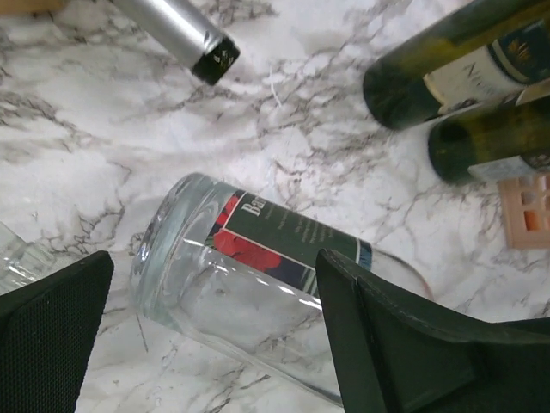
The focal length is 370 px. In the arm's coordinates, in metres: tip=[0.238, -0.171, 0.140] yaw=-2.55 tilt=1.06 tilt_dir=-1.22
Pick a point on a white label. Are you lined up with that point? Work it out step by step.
White label: at (507, 168)
Where the gripper would land if it went straight down: (151, 261)
Offset right in the image ≈ 0.291 m
Offset up in the image ≈ 0.078 m
Image right, in the arm's axes = (cos(yaw), sin(yaw)) = (cos(-2.55), sin(-2.55)) = (-0.830, -0.558)
Image up, in the arm's axes = (-sin(yaw), cos(yaw)) = (0.558, -0.830)
Move = offset right * image right + offset up * image up = 0.291 * (-0.830, -0.558) + 0.078 * (0.558, -0.830) = (-0.198, -0.227) m
Target = tip + move = (0.238, -0.171) + (-0.198, -0.227) = (0.040, -0.398) m
Length of the move = sqrt((-0.198)^2 + (-0.227)^2) = 0.301 m
Lined up (within 0.02 m)? 0.301 >= 0.02, so no
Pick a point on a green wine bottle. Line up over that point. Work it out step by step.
Green wine bottle: at (522, 135)
Where the gripper would land if it went straight down: (151, 261)
Offset right in the image ≈ 0.279 m
Offset up in the image ≈ 0.099 m
Image right, in the arm's axes = (cos(yaw), sin(yaw)) = (cos(-2.55), sin(-2.55)) = (-0.830, -0.558)
Image up, in the arm's axes = (-sin(yaw), cos(yaw)) = (0.558, -0.830)
Move = offset right * image right + offset up * image up = 0.279 * (-0.830, -0.558) + 0.099 * (0.558, -0.830) = (-0.176, -0.238) m
Target = tip + move = (0.238, -0.171) + (-0.176, -0.238) = (0.062, -0.409) m
Length of the move = sqrt((-0.176)^2 + (-0.238)^2) = 0.296 m
Already lined up (within 0.02 m)? 0.296 >= 0.02, so no
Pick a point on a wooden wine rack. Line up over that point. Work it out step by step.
Wooden wine rack: at (547, 200)
Where the gripper would land if it went straight down: (151, 261)
Offset right in the image ≈ 0.397 m
Offset up in the image ≈ 0.061 m
Image right, in the arm's axes = (cos(yaw), sin(yaw)) = (cos(-2.55), sin(-2.55)) = (-0.830, -0.558)
Image up, in the arm's axes = (-sin(yaw), cos(yaw)) = (0.558, -0.830)
Move = offset right * image right + offset up * image up = 0.397 * (-0.830, -0.558) + 0.061 * (0.558, -0.830) = (-0.295, -0.272) m
Target = tip + move = (0.238, -0.171) + (-0.295, -0.272) = (-0.057, -0.443) m
Length of the move = sqrt((-0.295)^2 + (-0.272)^2) = 0.401 m
Already lined up (within 0.02 m)? 0.401 >= 0.02, so no
